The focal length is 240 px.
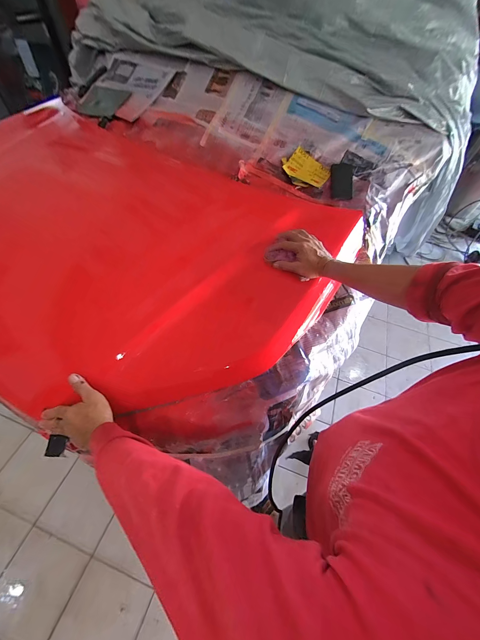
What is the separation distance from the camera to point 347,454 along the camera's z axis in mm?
295

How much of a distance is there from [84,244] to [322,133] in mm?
828

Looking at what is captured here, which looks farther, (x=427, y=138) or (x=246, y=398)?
(x=427, y=138)

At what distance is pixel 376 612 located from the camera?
129 millimetres

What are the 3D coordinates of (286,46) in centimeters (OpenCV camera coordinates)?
(15.3, -89.5, 79.9)

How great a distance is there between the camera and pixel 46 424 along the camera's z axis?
19.40 inches

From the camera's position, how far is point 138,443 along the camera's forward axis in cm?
40.3

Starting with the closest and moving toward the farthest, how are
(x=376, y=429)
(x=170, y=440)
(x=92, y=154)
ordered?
(x=376, y=429) < (x=170, y=440) < (x=92, y=154)

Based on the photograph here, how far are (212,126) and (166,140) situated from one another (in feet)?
0.54

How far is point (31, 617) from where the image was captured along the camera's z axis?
35.98 inches

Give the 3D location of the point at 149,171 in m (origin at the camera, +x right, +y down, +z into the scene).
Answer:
(-0.285, -0.468, 0.771)

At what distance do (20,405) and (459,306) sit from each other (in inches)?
33.10

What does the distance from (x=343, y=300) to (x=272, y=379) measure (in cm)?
30.5

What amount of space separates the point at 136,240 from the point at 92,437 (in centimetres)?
46.6

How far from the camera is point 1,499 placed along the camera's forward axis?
3.549 feet

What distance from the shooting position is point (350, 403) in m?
1.45

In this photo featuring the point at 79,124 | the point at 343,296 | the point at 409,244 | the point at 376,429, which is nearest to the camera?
the point at 376,429

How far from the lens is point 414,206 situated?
1.19 meters

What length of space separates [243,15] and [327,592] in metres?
1.38

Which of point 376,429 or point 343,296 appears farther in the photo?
point 343,296

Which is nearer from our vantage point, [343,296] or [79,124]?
[343,296]

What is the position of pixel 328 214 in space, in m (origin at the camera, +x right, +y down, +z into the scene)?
(0.282, -0.337, 0.776)

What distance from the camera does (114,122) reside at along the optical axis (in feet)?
2.95
